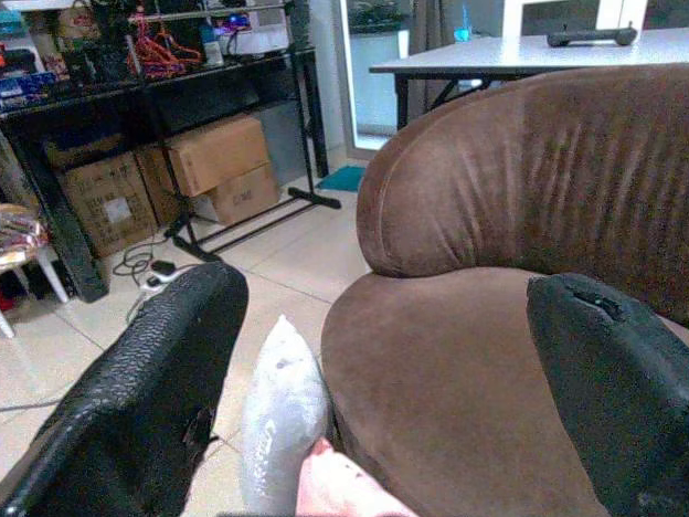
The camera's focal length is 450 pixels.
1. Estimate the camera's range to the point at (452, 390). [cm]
61.4cm
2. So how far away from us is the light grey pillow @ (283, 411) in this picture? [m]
0.670m
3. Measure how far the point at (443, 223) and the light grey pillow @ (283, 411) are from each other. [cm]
46.1cm
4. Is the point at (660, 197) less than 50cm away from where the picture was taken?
No
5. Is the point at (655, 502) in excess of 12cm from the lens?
No
